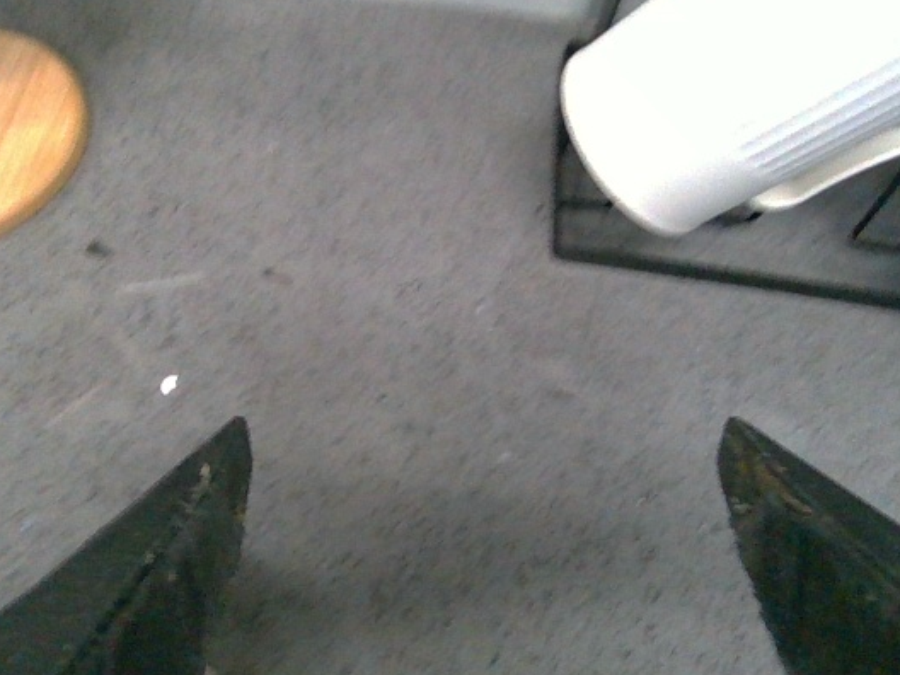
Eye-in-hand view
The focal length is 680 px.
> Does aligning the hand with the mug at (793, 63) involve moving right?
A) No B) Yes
B) Yes
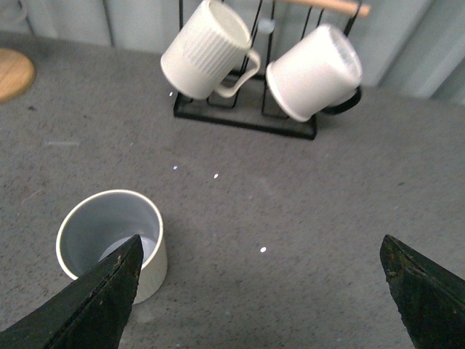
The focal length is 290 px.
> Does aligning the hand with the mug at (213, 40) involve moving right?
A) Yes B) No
B) No
